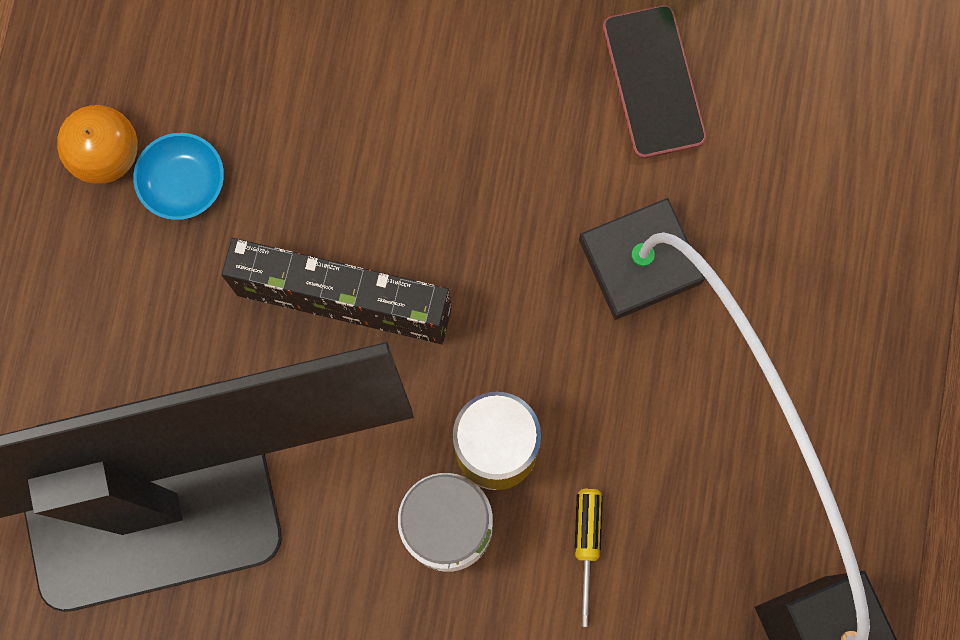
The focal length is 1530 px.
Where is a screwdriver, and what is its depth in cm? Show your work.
Position in the image: (588, 537)
Edge pixels: (584, 626), (589, 489)
Size in the image = √((589 - 584)² + (626 - 489)²) = 137 px
Actual size ≈ 12.0 cm
Distance from the camera = focal length · actual size / size in the image = 1530 · 12.0 / 137 = 134.0 cm
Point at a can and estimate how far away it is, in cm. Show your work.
Position in the image: (496, 440)
Edge pixels: (453, 441), (540, 441)
Size in the image = 540 - 453 = 87 px
Actual size ≈ 7.3 cm
Distance from the camera = focal length · actual size / size in the image = 1530 · 7.3 / 87 = 128.4 cm
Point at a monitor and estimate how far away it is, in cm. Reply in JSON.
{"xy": [190, 507], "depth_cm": 137.2}
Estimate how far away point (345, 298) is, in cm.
132.7
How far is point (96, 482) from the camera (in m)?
1.107
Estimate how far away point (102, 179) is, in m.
1.403
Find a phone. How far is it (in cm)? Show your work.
Position in the image: (654, 81)
Edge pixels: (636, 11), (672, 152)
Size in the image = √((672 - 636)² + (152 - 11)²) = 146 px
Actual size ≈ 14.2 cm
Distance from the camera = focal length · actual size / size in the image = 1530 · 14.2 / 146 = 148.8 cm
